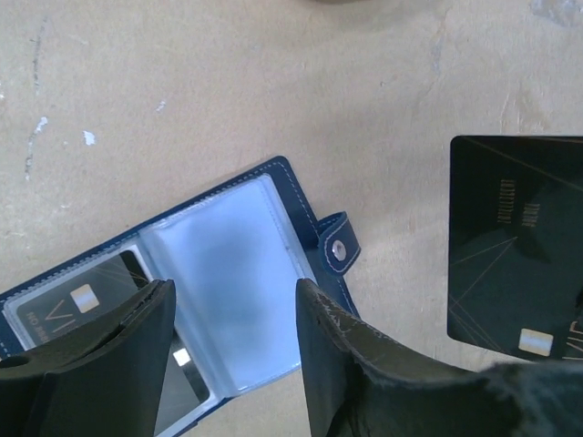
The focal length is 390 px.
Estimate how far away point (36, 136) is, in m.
0.180
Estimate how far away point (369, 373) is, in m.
0.063
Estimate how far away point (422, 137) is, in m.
0.216
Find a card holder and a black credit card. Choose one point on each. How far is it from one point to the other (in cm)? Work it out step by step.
Card holder: at (239, 241), depth ≈ 18.8 cm
Black credit card: at (542, 190), depth ≈ 11.2 cm
Offset across the image ≈ 9.2 cm
Depth offset = 18.8 - 11.2 = 7.6 cm
Straight-line distance = √(offset across the image² + depth offset²) = √(9.2² + 7.6²) = 11.9 cm
